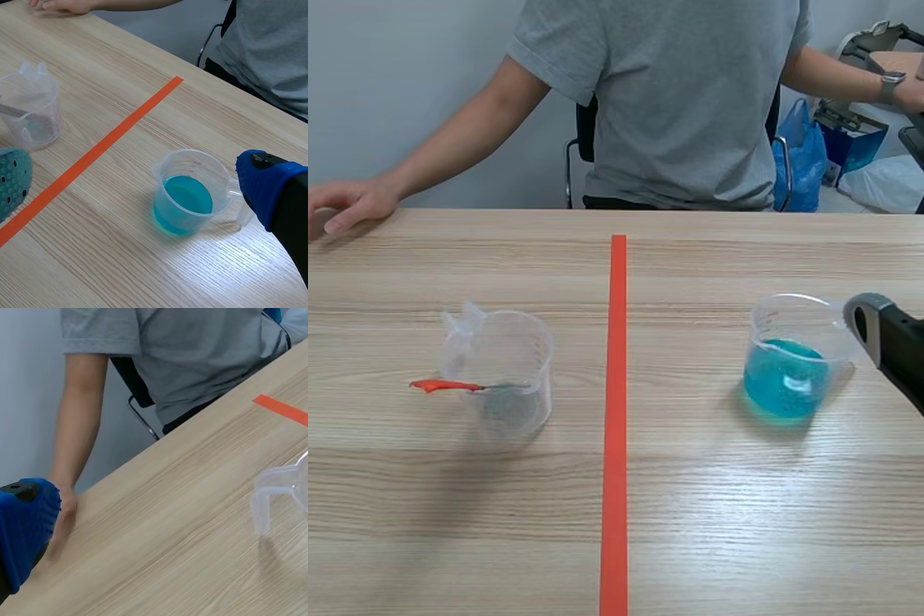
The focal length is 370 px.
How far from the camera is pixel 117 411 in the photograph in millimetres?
1070

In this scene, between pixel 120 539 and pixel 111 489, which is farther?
pixel 111 489

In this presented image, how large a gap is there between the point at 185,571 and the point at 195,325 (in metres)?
0.574

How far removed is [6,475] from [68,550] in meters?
0.345

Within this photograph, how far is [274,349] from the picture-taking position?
0.906 meters

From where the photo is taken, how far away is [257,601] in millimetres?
326

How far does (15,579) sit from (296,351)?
63.5 cm

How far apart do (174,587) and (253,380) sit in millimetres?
386

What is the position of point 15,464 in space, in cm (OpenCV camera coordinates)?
(-29.5, 0.7, 79.7)

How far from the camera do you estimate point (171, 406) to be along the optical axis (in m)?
0.937

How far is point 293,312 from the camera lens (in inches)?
81.07

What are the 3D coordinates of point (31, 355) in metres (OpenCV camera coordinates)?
(-0.277, -0.241, 0.854)

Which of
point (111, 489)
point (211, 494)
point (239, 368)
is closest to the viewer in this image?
point (211, 494)

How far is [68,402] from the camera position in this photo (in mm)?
657

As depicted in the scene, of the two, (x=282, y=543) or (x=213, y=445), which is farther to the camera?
(x=213, y=445)

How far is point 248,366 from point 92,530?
574 mm

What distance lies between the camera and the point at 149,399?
3.384 feet

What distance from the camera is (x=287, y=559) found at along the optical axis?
344 millimetres

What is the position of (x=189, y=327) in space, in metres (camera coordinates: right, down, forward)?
(0.076, -0.285, 0.788)

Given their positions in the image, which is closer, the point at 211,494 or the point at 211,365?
the point at 211,494

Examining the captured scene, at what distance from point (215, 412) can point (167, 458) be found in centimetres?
11.4

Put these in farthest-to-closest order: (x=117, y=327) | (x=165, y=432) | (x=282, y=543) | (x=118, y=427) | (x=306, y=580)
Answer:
1. (x=118, y=427)
2. (x=165, y=432)
3. (x=117, y=327)
4. (x=282, y=543)
5. (x=306, y=580)

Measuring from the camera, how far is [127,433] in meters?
1.100
